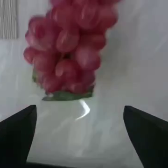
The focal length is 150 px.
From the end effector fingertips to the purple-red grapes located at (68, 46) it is 4.7 cm.
